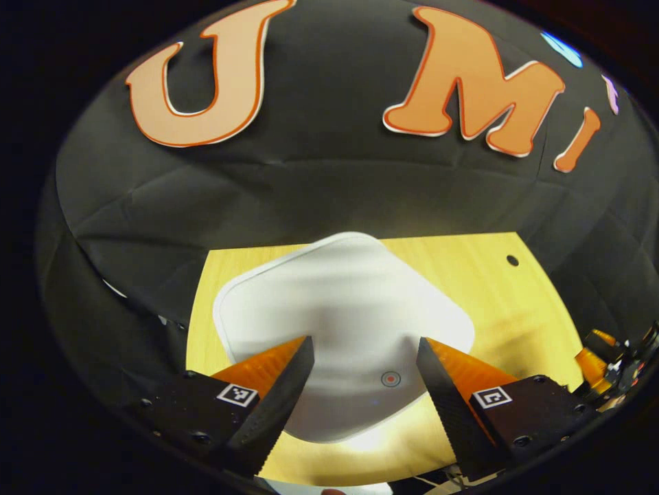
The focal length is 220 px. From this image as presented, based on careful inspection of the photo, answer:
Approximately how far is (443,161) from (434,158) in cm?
2.5

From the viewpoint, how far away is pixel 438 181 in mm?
427

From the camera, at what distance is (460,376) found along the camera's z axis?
0.255 ft

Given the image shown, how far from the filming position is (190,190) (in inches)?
15.61

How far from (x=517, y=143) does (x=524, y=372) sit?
2.200 ft

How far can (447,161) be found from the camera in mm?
372

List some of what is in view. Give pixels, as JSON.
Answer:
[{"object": "lid", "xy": [342, 323]}]

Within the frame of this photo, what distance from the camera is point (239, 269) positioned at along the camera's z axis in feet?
2.065

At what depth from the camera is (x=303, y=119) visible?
0.286 m

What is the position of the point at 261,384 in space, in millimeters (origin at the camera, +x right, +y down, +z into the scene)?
(-36, 73, 82)

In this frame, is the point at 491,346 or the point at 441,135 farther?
the point at 491,346

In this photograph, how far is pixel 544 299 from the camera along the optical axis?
459 mm

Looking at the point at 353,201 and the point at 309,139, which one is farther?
the point at 353,201

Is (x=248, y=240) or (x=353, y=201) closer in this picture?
(x=353, y=201)

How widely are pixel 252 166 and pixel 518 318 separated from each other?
81.1 cm

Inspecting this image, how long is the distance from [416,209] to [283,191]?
330 millimetres

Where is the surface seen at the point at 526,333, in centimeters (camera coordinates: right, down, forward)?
(56.3, 28.5, 39.6)

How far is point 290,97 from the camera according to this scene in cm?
24.6
